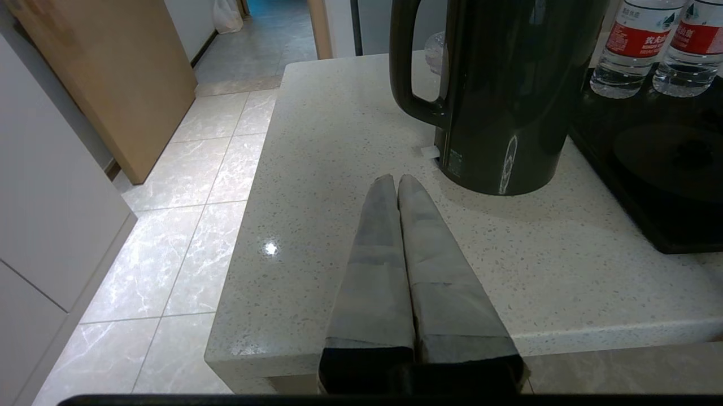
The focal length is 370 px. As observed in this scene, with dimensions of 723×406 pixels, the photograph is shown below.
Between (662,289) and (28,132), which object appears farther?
(28,132)

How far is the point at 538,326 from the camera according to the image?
0.291 m

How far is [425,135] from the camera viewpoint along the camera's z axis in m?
0.501

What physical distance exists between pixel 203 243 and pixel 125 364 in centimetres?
52.4

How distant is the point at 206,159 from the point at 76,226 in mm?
804

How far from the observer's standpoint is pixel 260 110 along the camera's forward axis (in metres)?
2.476

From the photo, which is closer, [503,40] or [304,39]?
[503,40]

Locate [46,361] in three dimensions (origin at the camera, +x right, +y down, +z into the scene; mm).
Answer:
(-1011, 485, 1188)

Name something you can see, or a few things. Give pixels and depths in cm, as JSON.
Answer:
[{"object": "kettle", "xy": [502, 96], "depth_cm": 33.1}]

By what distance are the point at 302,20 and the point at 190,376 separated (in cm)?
381.7

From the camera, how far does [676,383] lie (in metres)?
1.035

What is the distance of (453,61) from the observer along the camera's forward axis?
344mm

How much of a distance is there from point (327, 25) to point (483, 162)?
199.2 centimetres

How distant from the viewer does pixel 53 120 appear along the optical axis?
51.12 inches

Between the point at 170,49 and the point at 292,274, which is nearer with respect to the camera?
the point at 292,274

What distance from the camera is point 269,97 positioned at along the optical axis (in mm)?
2600

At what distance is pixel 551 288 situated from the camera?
0.315 meters

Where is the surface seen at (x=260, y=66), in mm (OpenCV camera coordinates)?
(-852, -1197, 3099)
